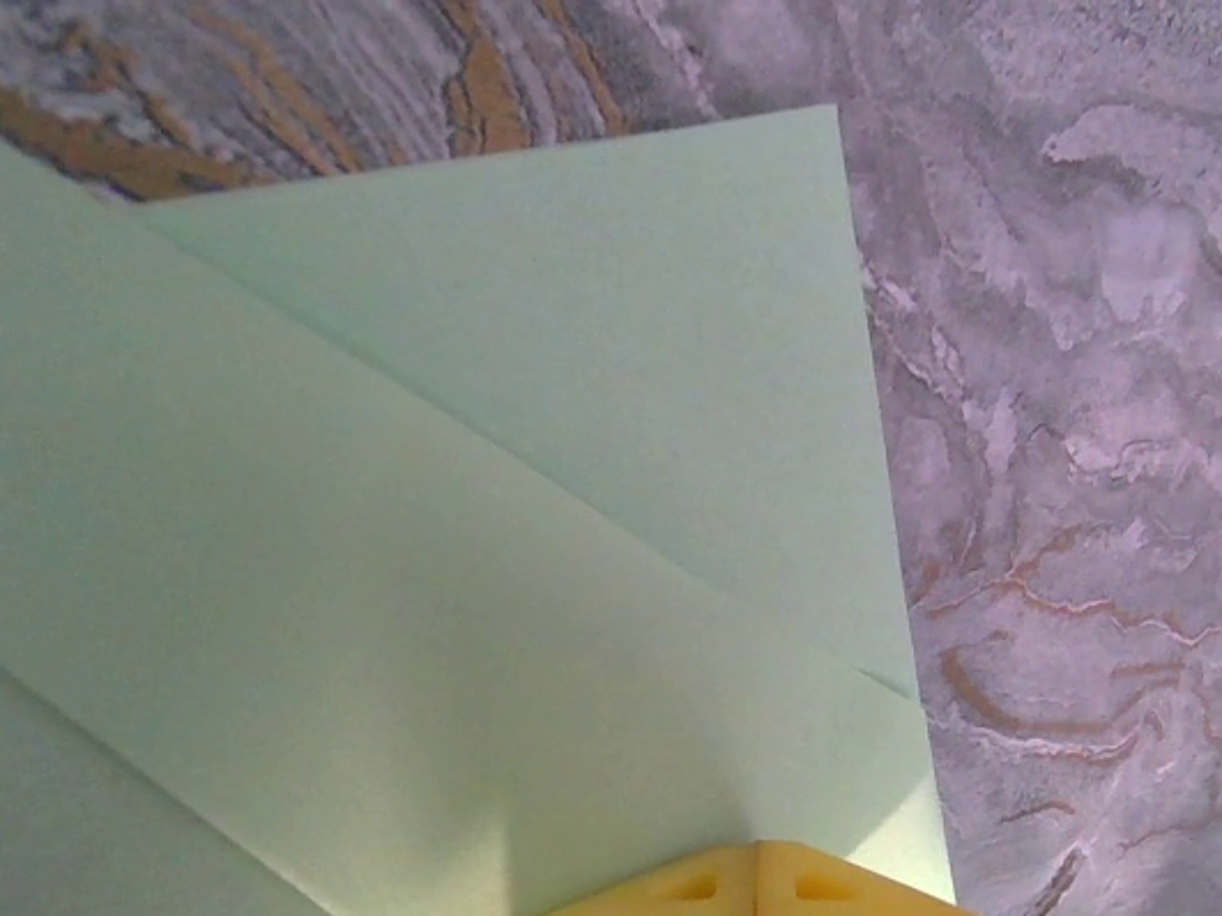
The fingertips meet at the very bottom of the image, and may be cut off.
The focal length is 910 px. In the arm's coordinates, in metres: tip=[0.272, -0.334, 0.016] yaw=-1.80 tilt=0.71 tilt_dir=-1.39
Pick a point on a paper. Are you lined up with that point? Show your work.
Paper: at (634, 309)
Going straight down, the gripper lands at: (746, 893)
Offset right in the image: about -0.014 m
Offset up in the image: about 0.057 m
Image right, in the arm's axes = (cos(yaw), sin(yaw)) = (cos(-1.80), sin(-1.80)) = (-0.227, -0.974)
Image up, in the arm's axes = (-sin(yaw), cos(yaw)) = (0.974, -0.227)
Move = offset right * image right + offset up * image up = -0.014 * (-0.227, -0.974) + 0.057 * (0.974, -0.227) = (0.059, 0.001) m
Goal = tip + move = (0.272, -0.334) + (0.059, 0.001) = (0.331, -0.333) m
Length of the move = sqrt(0.059^2 + 0.001^2) = 0.059 m
Lined up (within 0.02 m)? 0.059 >= 0.02, so no
